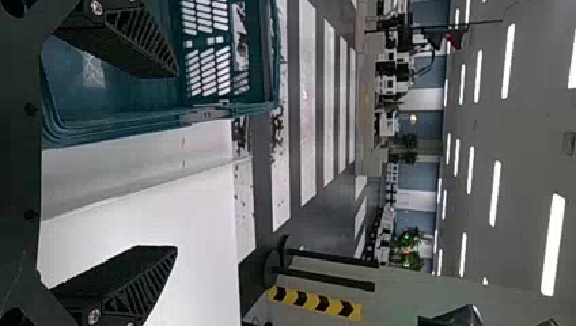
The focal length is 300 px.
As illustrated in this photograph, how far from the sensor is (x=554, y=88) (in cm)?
350.2

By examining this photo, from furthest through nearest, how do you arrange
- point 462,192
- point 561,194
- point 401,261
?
point 401,261 > point 462,192 > point 561,194

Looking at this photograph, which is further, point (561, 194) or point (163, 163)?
point (561, 194)

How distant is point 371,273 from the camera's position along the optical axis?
286.2 centimetres

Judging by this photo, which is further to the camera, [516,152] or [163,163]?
[516,152]

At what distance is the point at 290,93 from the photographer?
283.5 centimetres

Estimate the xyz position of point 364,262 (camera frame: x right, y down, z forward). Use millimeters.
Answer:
(683, 904, 2621)

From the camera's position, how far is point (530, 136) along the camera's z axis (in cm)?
411.2

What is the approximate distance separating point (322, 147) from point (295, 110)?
1.138 m

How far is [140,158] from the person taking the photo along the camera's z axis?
389mm

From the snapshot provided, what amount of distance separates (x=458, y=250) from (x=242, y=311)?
822.2 centimetres

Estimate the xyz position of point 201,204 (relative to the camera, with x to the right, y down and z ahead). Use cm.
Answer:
(-14.9, 7.4, 50.8)

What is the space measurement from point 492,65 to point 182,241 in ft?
24.690

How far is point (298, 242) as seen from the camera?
3265 millimetres

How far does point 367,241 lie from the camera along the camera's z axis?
9.485 metres

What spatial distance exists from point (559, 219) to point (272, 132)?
129.71 inches

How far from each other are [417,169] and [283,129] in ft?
40.582

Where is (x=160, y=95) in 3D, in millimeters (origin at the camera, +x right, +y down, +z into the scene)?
(-178, -93, 412)

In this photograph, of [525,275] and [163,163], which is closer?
[163,163]

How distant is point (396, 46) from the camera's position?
8.406 metres

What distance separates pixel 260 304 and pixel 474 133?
7286 millimetres

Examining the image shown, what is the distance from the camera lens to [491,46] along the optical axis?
6.273 meters

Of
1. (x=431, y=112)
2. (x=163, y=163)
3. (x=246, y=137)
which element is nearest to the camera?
(x=163, y=163)
